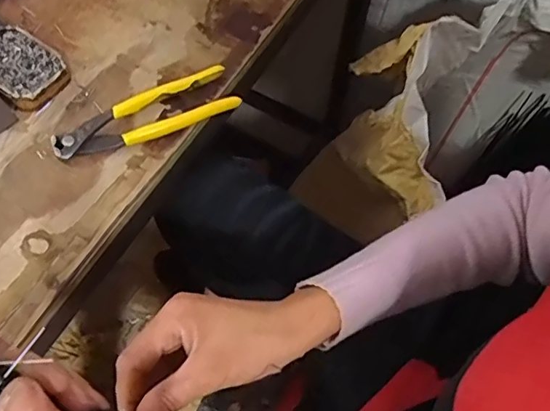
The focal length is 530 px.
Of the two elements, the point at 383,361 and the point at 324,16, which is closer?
the point at 383,361

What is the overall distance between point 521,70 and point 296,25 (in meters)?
0.330

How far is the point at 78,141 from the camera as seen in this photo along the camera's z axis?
1.461 feet

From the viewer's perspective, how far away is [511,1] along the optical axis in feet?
1.899

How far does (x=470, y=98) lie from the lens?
2.852 ft

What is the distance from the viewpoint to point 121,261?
1.123m

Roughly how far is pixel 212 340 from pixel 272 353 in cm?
3.9

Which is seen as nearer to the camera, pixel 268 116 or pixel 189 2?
pixel 189 2

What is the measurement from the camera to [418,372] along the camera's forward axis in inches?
18.55

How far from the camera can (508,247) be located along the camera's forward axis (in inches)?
16.15

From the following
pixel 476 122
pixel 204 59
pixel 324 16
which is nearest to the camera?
pixel 204 59

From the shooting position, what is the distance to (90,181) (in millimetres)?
446

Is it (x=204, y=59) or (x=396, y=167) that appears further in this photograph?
(x=396, y=167)

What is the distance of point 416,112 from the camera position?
54.8 cm

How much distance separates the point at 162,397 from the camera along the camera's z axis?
1.035 ft

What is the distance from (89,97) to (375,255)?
0.292m

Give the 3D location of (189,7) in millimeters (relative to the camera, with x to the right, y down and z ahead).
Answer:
(-86, -198, 529)

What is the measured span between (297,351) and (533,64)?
630 millimetres

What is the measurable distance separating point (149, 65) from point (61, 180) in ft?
0.459

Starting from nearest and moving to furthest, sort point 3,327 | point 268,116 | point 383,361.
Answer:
point 3,327
point 383,361
point 268,116

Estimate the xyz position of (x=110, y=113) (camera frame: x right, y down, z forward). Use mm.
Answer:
(-145, -81, 459)

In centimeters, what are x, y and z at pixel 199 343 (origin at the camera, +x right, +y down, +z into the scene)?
(-4.7, 8.6, 33.0)

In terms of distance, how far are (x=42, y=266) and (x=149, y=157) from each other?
0.416 ft
